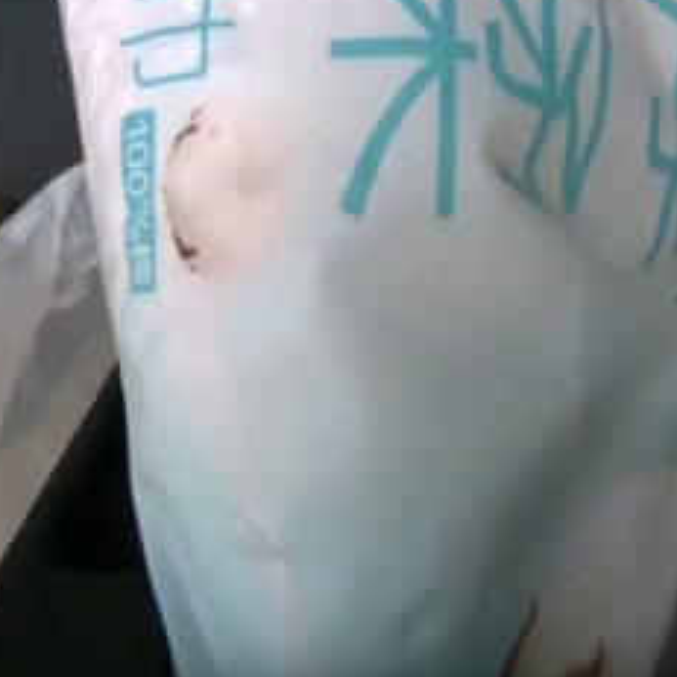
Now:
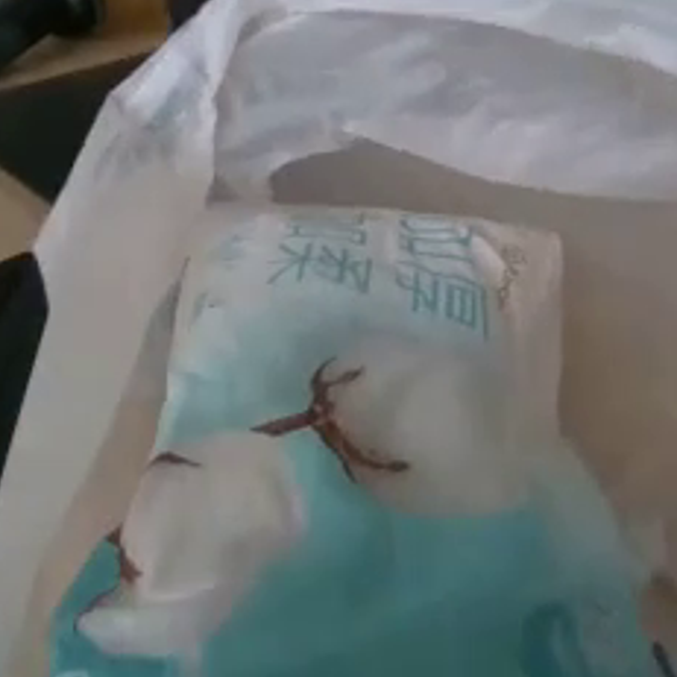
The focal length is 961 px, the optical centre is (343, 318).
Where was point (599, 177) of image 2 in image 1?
hidden
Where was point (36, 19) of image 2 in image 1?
out of view
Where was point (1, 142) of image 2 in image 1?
out of view
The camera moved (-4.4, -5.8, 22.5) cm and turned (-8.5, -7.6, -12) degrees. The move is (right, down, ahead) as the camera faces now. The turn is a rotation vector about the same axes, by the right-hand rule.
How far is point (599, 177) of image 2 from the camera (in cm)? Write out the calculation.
Same point in image 1: hidden, so can't triangulate
Estimated depth: about 21.0 cm
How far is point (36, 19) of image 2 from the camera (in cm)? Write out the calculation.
Same point in image 1: out of view, so can't triangulate
Estimated depth: about 60.2 cm
